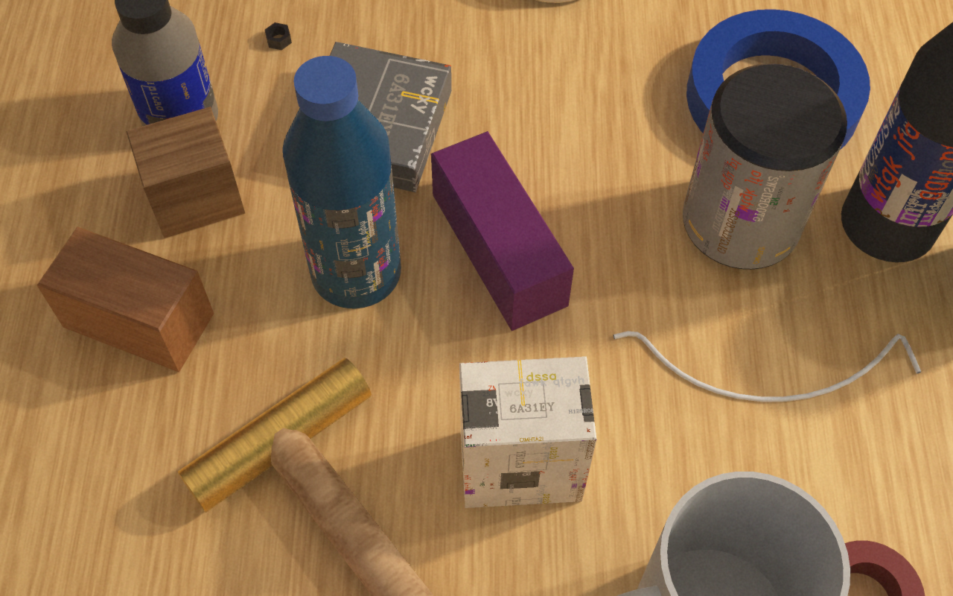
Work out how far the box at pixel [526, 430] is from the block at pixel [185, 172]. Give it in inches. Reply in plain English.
Approximately 10.4 inches.
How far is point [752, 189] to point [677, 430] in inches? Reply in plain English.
5.6 inches
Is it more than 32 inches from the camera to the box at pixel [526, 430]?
No.
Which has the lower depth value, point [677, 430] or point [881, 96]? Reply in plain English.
I'd say point [677, 430].
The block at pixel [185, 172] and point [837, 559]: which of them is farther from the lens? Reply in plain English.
The block at pixel [185, 172] sits farther back.
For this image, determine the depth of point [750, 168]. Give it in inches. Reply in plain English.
Maybe 25.0 inches.
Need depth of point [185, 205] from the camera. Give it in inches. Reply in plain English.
Depth: 28.0 inches.
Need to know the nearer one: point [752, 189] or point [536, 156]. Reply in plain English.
Point [752, 189], by the look of it.
